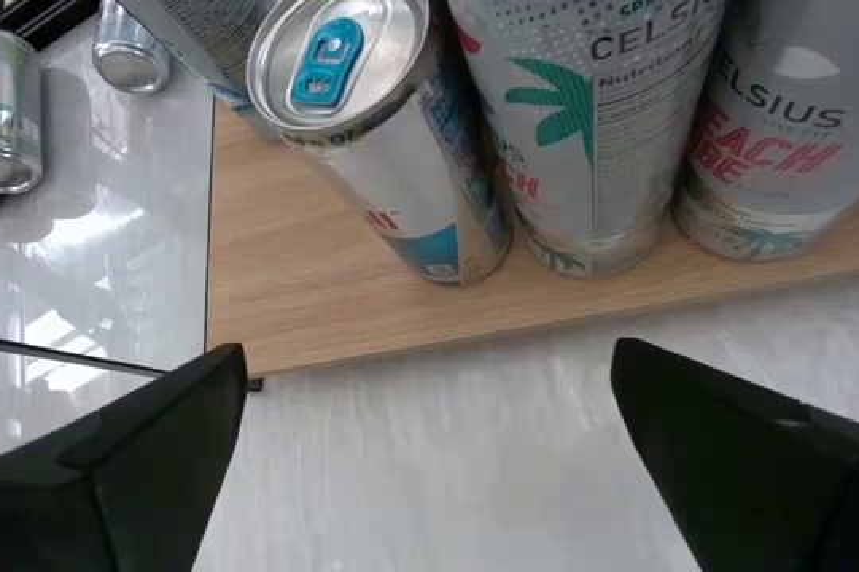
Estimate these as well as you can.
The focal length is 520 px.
To move the view from the carried can @ (x=789, y=159) over to the silver can @ (x=132, y=61), should the camera pan left or right?
Answer:
left
First claim: the carried can @ (x=789, y=159) is closer to the camera than the silver can @ (x=132, y=61). Second claim: the silver can @ (x=132, y=61) is closer to the camera than the carried can @ (x=789, y=159). Which should be rejected, the first claim or the second claim?
Answer:
the second claim
Reading the picture like a line of English text, which of the silver can @ (x=132, y=61) or the carried can @ (x=789, y=159) would you reach last?
Answer:
the carried can
